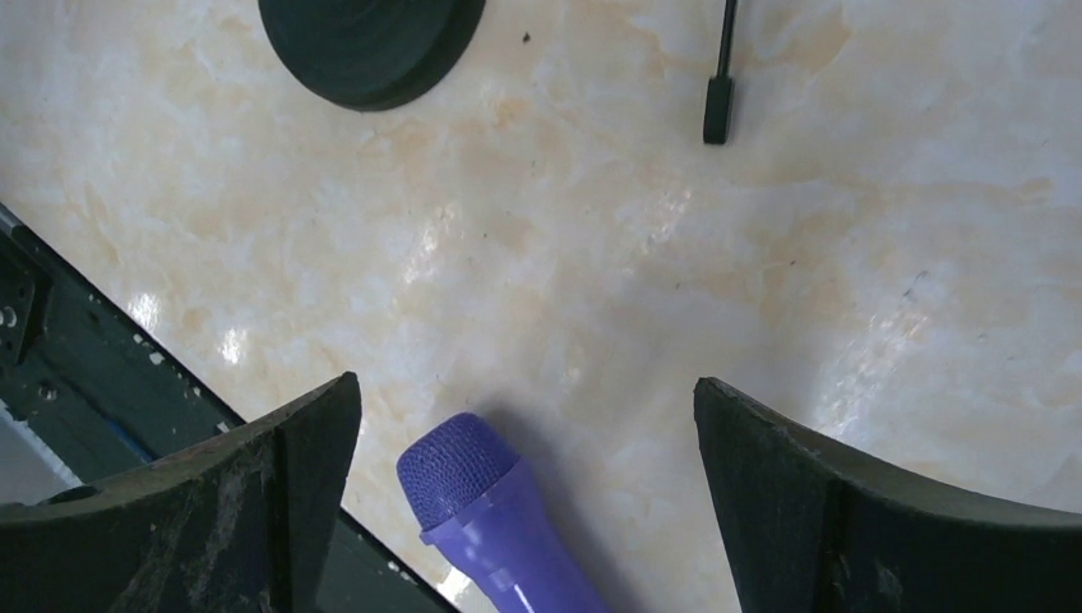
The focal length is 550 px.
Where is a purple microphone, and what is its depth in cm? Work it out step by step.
Location: (463, 473)
Edge pixels: (448, 559), (542, 507)
Apparent size = √((542 - 448)² + (559 - 507)²) = 107 px
Actual size ≈ 3.9 cm
Distance from the camera = focal length · actual size / apparent size = 550 · 3.9 / 107 = 20.0 cm
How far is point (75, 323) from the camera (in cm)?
33.9
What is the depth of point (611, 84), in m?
0.205
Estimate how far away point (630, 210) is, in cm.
20.9
